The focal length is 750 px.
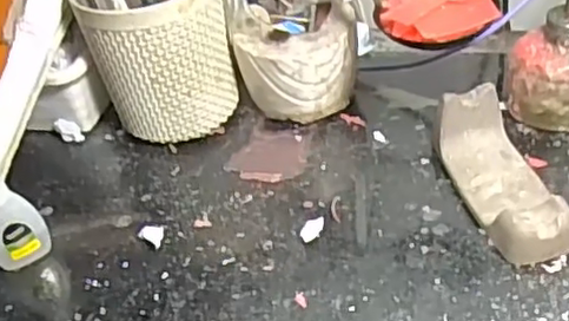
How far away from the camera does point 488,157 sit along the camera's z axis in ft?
1.55

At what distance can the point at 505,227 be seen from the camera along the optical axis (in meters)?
0.41

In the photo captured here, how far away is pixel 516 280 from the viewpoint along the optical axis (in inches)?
15.86

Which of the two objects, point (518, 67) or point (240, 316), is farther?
point (518, 67)

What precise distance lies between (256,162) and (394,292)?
150 mm

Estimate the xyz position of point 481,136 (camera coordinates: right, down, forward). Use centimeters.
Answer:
(12.9, -1.6, 48.1)

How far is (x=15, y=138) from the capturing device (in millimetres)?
505

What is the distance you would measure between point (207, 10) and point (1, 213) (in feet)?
0.58

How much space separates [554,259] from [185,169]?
25.2 centimetres

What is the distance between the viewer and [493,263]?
0.41 meters

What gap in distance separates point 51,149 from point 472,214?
1.026 feet

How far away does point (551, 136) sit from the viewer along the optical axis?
1.615 feet

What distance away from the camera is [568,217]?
1.322 feet

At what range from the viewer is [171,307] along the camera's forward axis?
16.80 inches

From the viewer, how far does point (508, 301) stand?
1.287ft

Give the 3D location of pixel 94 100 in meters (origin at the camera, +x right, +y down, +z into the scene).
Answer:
(-0.139, -0.043, 0.567)

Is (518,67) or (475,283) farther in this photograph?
(518,67)

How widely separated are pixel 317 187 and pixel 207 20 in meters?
0.13

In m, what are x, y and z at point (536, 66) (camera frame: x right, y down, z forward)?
(0.163, -0.060, 0.474)

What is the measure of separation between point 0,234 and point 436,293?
256 millimetres
